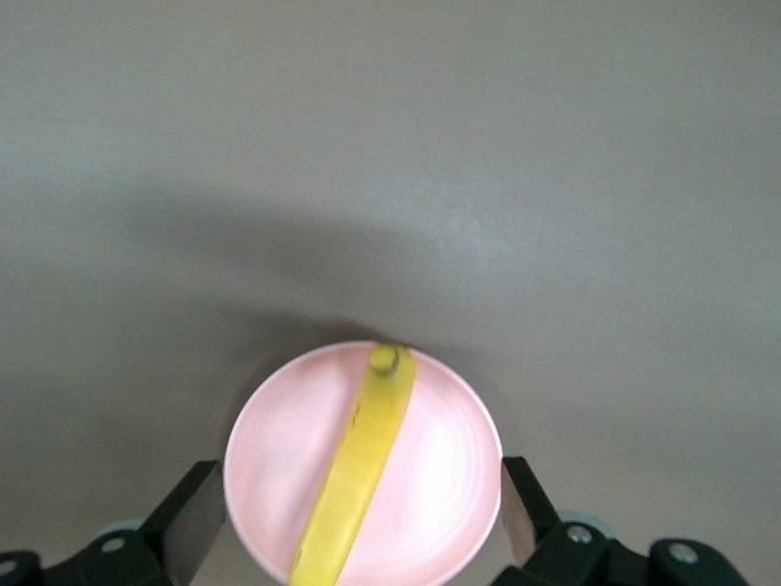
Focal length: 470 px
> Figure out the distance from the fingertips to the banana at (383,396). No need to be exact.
Approx. 14cm.
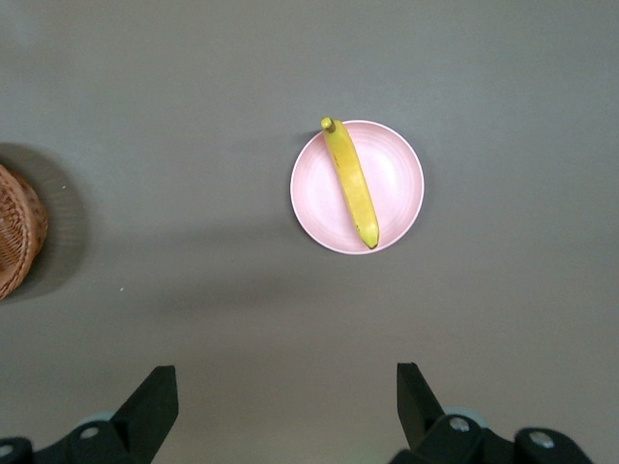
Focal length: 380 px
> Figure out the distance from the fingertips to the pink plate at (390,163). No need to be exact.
Approx. 44cm.
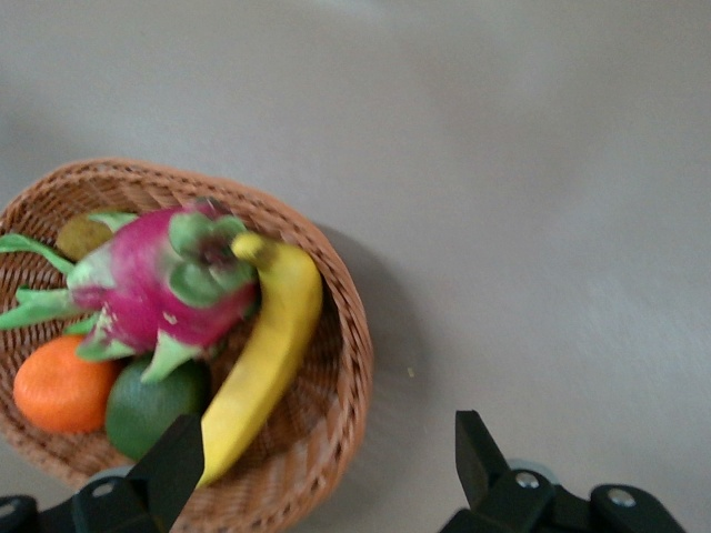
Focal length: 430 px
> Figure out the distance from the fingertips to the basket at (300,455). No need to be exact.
Approx. 13cm.
